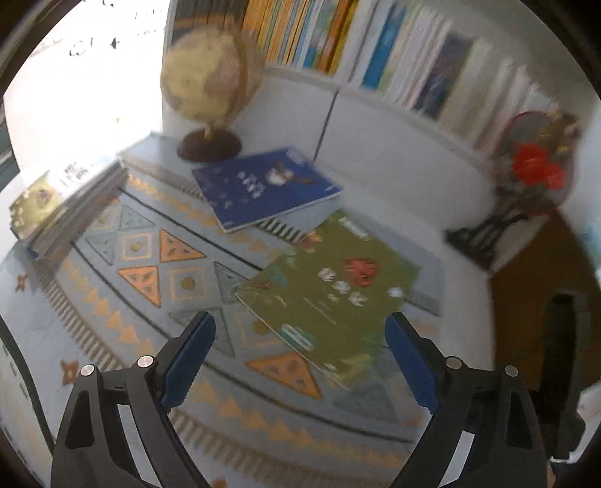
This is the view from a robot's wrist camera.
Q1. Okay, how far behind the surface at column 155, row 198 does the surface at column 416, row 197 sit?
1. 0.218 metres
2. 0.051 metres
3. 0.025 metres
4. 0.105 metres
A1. 4.

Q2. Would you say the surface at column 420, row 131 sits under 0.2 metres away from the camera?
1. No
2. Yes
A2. 1.

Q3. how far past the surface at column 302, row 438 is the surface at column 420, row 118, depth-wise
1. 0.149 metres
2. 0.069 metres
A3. 1.

